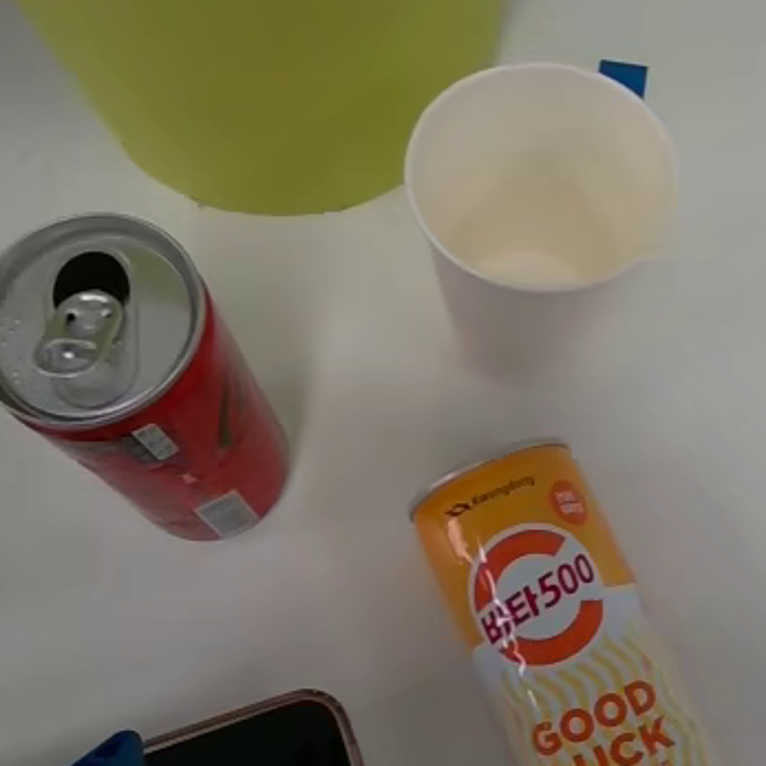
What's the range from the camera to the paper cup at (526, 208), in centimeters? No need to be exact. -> 29
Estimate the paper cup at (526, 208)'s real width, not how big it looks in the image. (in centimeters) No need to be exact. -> 7
